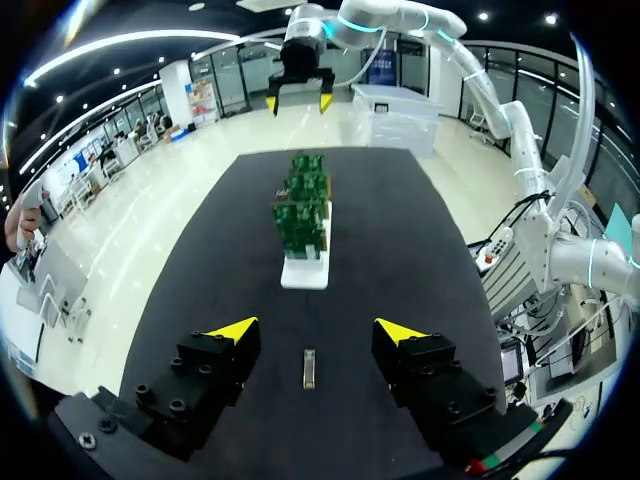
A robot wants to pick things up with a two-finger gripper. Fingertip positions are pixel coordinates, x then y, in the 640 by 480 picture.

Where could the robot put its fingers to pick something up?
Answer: [[268, 217], [329, 212]]

